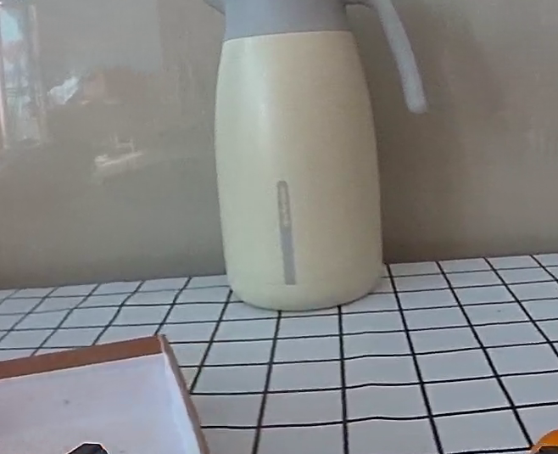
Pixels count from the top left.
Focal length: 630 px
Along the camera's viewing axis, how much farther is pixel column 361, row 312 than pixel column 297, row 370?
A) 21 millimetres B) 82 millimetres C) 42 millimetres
B
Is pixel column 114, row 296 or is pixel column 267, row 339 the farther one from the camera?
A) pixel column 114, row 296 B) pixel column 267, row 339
A
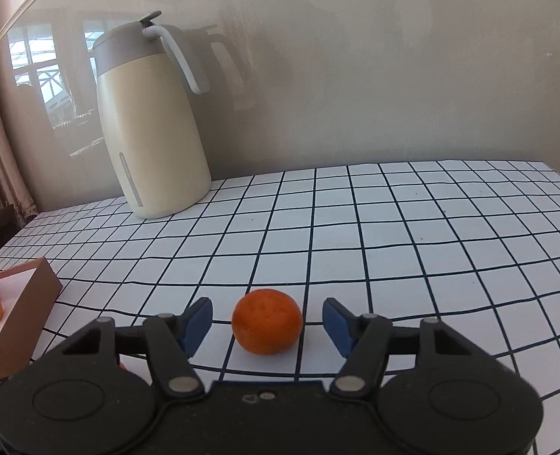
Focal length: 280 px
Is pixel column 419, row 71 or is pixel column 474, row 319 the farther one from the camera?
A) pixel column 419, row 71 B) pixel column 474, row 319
A
